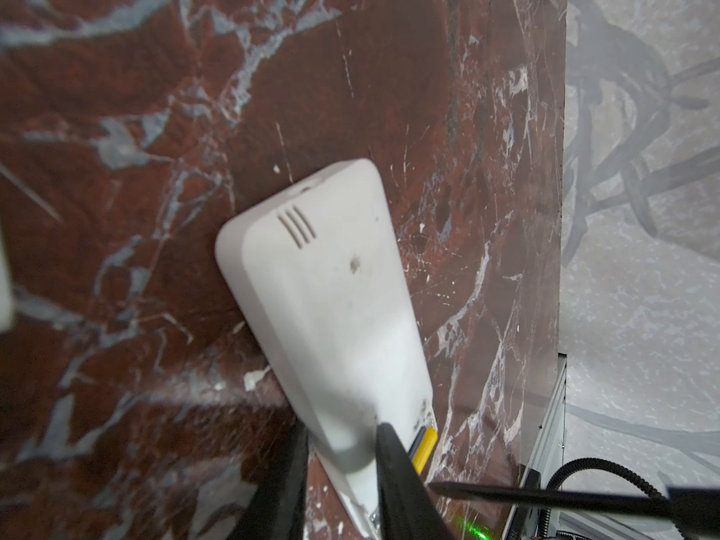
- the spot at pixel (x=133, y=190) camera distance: 5.9 centimeters.
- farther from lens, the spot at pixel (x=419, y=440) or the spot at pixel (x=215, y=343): The spot at pixel (x=419, y=440).
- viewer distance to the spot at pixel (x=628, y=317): 45.6 centimeters.
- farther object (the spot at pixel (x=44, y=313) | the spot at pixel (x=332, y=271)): The spot at pixel (x=332, y=271).
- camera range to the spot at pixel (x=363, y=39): 10.7 centimeters.
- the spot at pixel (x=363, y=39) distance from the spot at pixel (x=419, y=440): 13.9 centimeters.
